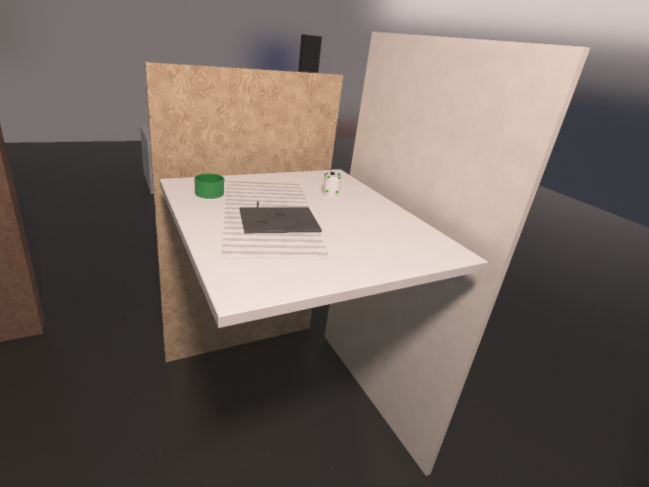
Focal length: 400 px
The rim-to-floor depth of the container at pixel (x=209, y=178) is 0.05 m.
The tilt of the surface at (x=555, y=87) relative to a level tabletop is 90°.
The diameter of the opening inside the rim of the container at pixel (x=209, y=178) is 0.09 m.
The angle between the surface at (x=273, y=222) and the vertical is 90°.
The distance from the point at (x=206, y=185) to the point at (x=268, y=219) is 0.25 m.
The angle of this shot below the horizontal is 27°.
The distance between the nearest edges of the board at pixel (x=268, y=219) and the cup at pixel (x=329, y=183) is 0.14 m.
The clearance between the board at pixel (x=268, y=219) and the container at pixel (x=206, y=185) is 0.11 m.
